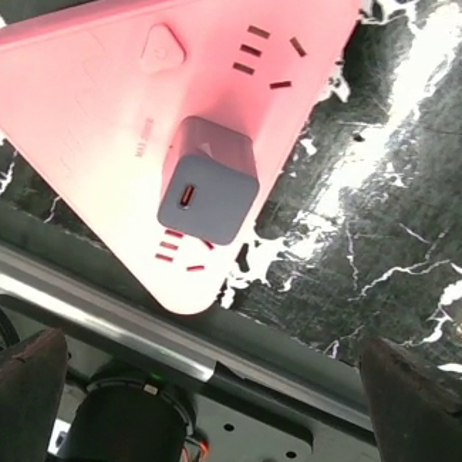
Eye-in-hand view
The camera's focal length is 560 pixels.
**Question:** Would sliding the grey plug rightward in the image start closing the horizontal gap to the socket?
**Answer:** no

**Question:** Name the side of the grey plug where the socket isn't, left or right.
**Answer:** right

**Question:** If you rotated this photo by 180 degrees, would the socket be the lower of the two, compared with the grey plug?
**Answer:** yes

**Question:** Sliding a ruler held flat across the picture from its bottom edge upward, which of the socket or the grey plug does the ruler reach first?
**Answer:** the grey plug

